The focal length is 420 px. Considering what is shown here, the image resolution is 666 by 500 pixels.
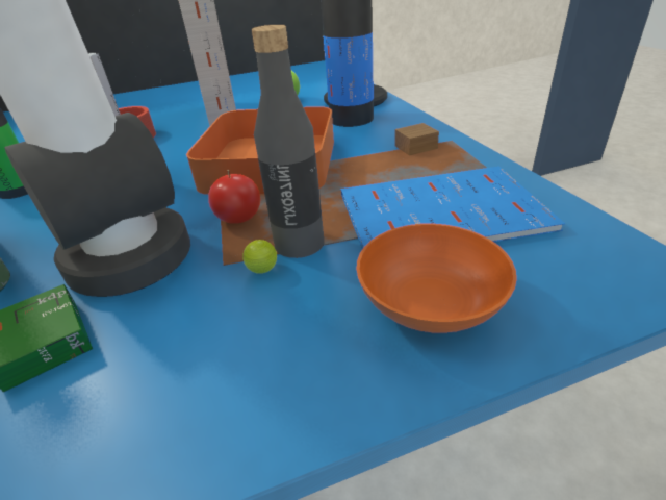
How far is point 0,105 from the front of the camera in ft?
3.466

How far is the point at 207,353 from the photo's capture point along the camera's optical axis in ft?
1.248

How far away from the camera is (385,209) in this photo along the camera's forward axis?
53.5cm

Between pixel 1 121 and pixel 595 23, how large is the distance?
2255 mm

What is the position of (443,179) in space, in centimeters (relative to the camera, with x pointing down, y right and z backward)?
(-9.8, 15.4, -58.9)

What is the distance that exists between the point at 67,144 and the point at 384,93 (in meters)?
0.674

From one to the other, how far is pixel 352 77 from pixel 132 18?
0.666 meters

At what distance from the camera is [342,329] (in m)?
0.392

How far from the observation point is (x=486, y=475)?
3.511 feet

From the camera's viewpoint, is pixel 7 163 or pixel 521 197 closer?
pixel 521 197

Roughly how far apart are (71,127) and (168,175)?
0.093 meters

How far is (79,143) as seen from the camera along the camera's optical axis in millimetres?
394

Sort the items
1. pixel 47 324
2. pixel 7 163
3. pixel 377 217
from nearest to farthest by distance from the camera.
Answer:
1. pixel 47 324
2. pixel 377 217
3. pixel 7 163

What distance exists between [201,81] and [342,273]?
0.516m

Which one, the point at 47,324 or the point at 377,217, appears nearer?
the point at 47,324

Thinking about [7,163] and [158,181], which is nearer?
[158,181]

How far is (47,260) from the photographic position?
517 mm

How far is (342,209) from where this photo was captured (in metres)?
0.562

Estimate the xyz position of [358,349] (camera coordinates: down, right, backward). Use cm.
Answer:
(8.7, 2.2, -37.2)

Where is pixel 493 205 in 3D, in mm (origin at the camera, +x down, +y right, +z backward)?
(-55, 199, -525)

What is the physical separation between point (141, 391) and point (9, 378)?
0.375ft

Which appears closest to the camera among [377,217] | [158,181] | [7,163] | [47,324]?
[47,324]

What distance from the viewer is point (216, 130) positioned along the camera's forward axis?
724mm
